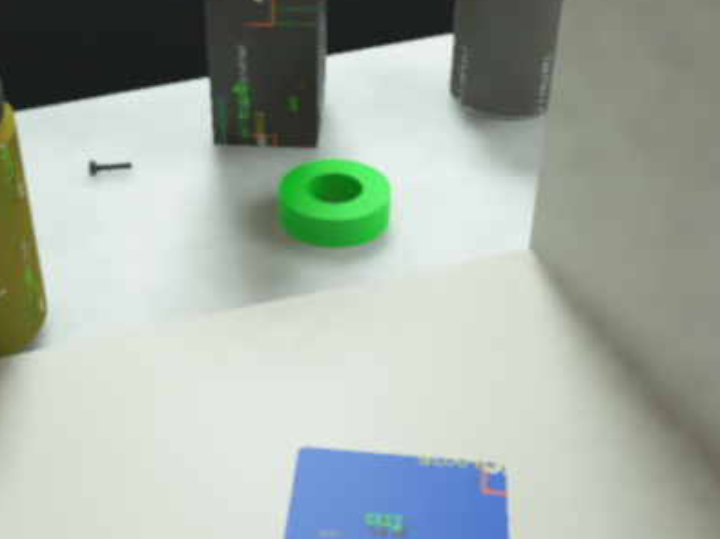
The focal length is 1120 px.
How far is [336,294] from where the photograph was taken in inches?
22.03

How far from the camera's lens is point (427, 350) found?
0.53m

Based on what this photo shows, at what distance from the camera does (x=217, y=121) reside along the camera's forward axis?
0.69 meters

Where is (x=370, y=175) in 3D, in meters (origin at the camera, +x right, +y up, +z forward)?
(0.006, 0.054, 0.644)

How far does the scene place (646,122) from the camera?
0.47m

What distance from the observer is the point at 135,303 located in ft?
1.89

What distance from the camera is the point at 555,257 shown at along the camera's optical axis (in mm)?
570

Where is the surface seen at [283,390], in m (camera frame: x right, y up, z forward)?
(-0.034, -0.054, 0.503)

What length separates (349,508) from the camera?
44.9 centimetres

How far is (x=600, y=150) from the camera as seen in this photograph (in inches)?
20.04
